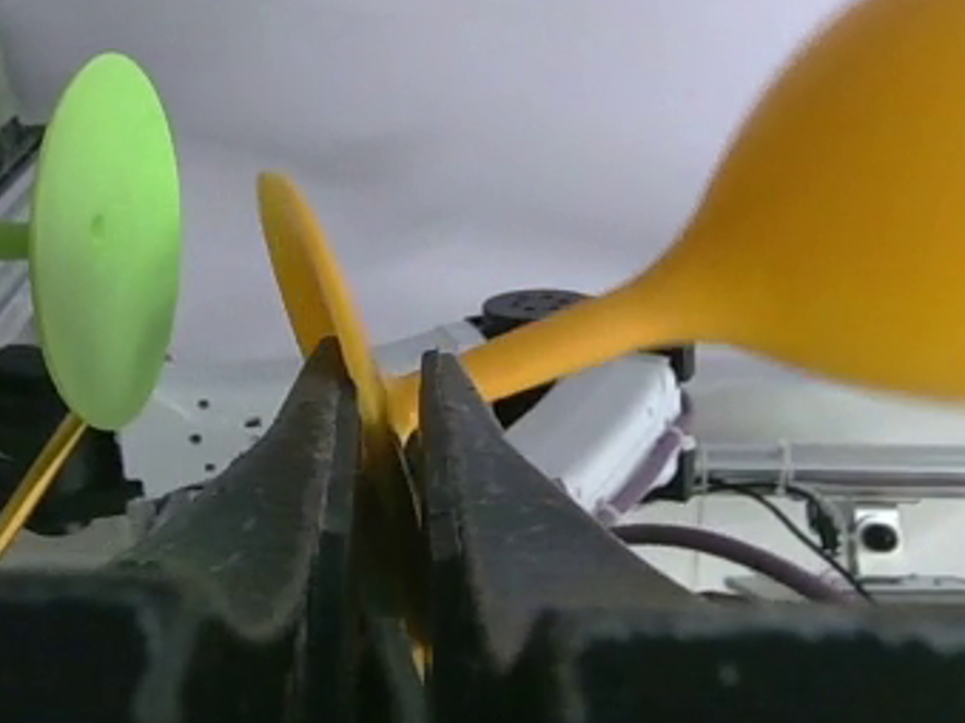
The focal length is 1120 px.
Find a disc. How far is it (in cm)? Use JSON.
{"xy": [109, 192], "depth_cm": 22.3}
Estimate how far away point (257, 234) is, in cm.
86.9
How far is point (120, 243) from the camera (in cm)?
23.0
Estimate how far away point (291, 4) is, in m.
0.77
